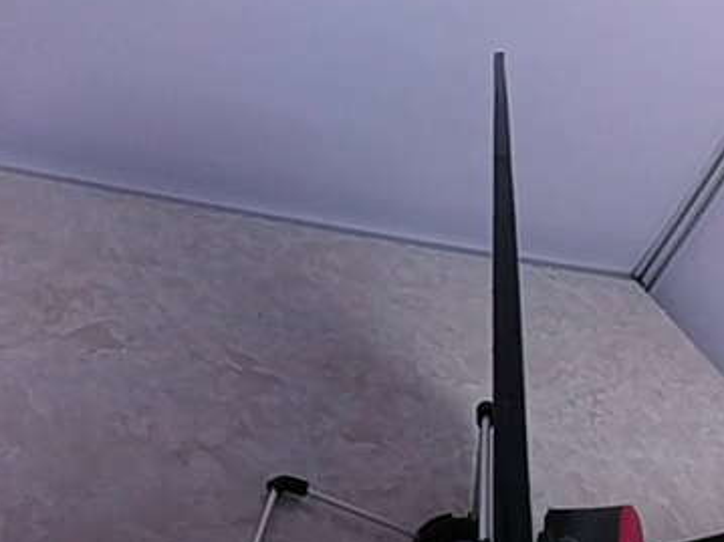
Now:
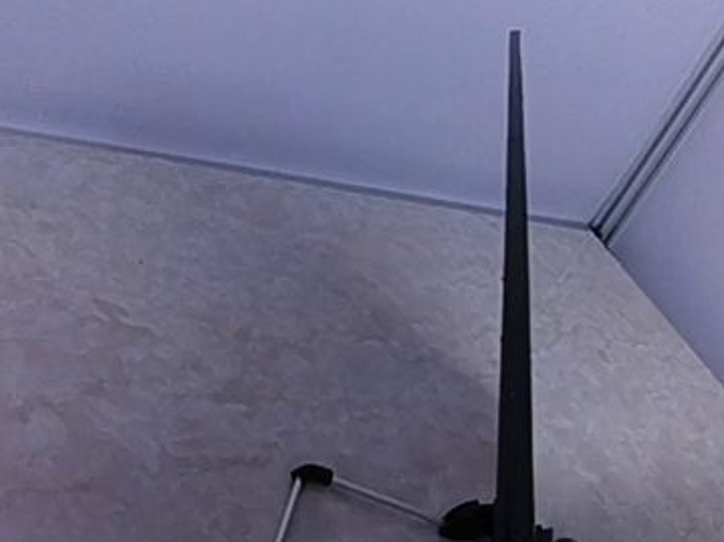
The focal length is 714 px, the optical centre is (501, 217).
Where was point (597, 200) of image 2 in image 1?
[640, 250]
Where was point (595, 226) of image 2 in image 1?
[638, 275]
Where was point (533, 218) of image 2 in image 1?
[575, 266]
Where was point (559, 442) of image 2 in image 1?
[633, 471]
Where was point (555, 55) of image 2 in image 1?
[610, 116]
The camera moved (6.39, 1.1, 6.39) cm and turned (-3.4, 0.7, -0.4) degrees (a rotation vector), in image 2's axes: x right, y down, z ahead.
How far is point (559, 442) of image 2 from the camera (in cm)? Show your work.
Same point in image 1: (633, 471)
Lens distortion: too large to triangulate
Depth by eye ≈ 57.4 cm
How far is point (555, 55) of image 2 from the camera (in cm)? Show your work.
Same point in image 1: (610, 116)
Lens distortion: small
Without the rotation = (610, 116) rotated by (3.4, -0.7, 0.4) degrees = (603, 73)
Shift in x = 603 − 555 = 48 px
Pixels from centre = 603 − 501 = 102 px
Depth = (focal length × move right − pixels from centre × move ahead) / shift = (714 × 6.39 − 102 × 6.39) / 48 = (4562.46 − 651.78) / 48 = 3910.68 / 48 = 81.5 cm
